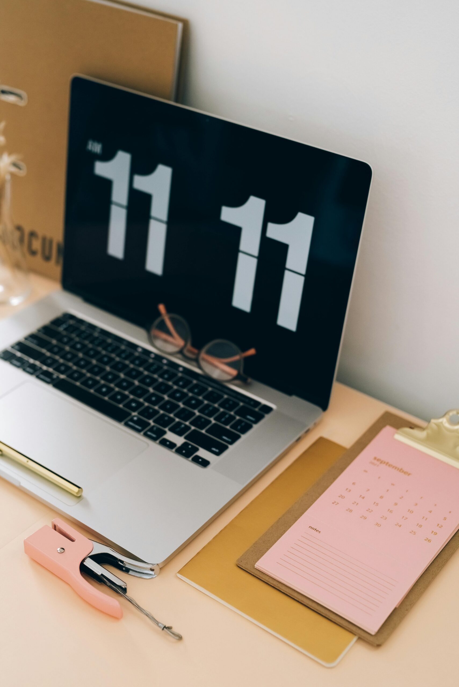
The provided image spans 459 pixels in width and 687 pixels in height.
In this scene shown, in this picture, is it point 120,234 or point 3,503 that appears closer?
point 3,503

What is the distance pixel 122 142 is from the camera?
883 millimetres

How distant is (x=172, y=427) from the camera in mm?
775

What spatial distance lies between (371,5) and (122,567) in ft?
2.07

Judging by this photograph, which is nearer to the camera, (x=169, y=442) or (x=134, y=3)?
(x=169, y=442)

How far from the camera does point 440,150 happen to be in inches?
28.9

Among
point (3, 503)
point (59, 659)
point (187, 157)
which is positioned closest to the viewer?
point (59, 659)

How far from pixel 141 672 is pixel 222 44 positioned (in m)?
0.71

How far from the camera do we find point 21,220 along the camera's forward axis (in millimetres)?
1061

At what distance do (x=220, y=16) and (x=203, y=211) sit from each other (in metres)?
0.24

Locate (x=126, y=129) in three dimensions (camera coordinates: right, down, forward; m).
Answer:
(-0.14, -0.28, 0.88)

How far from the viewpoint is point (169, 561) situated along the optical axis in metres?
0.64

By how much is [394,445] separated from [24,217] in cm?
66

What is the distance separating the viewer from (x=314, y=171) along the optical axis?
75 cm

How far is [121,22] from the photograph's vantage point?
871 millimetres

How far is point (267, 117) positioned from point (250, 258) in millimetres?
182

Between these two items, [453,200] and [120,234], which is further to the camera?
[120,234]

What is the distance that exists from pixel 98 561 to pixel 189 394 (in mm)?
258

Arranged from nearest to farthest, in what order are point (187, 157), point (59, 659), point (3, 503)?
point (59, 659) → point (3, 503) → point (187, 157)

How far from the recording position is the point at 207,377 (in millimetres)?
863

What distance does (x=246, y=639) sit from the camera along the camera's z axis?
576 mm

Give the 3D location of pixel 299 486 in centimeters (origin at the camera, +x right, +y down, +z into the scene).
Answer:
(8, 16, 73)

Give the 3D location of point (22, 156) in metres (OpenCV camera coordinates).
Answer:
(-0.31, -0.28, 1.01)
